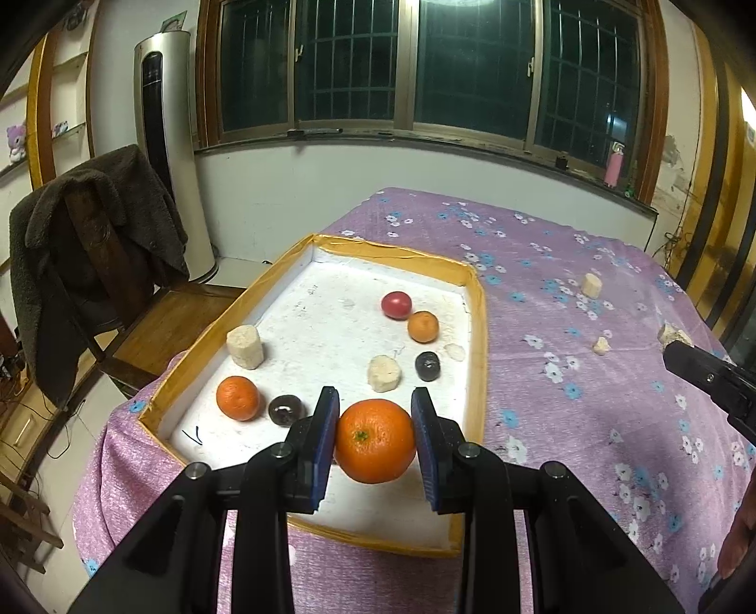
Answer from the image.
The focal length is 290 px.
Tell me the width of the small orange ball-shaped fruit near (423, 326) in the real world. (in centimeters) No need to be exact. 3 centimeters
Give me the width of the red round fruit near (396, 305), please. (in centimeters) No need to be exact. 3 centimeters
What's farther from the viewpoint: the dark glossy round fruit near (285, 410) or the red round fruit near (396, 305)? the red round fruit
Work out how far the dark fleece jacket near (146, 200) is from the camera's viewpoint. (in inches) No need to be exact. 24 inches
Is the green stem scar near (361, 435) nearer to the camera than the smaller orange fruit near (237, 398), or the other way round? the green stem scar
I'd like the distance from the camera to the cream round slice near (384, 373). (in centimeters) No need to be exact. 23 centimeters
